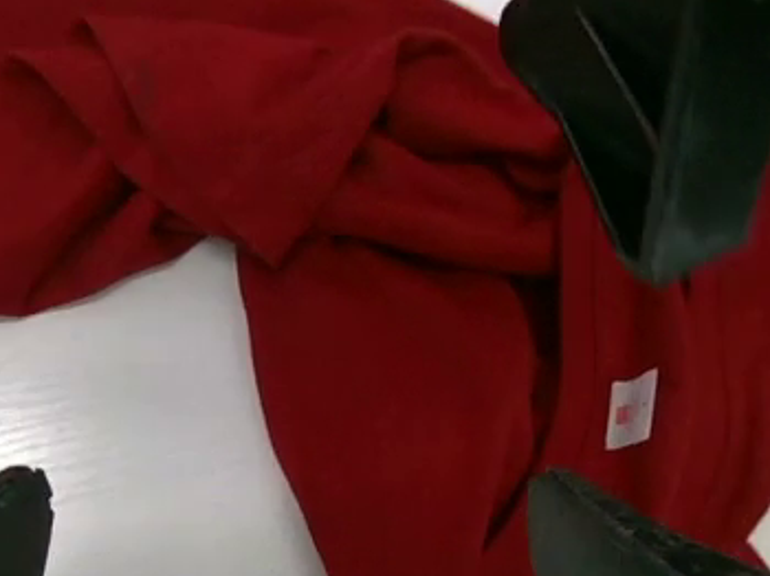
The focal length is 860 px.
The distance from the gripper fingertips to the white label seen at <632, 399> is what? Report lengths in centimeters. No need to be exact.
about 19 cm

